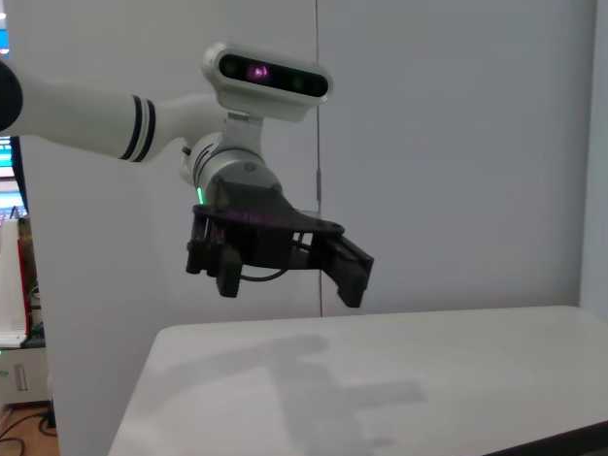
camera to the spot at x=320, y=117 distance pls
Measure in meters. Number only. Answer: 0.775
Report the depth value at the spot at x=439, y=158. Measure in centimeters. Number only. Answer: 79.5
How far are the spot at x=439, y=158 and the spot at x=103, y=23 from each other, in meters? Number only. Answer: 0.463
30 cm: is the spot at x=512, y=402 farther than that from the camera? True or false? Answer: True
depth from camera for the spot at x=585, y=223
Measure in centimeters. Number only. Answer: 79.6
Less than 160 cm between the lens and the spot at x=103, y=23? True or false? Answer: True
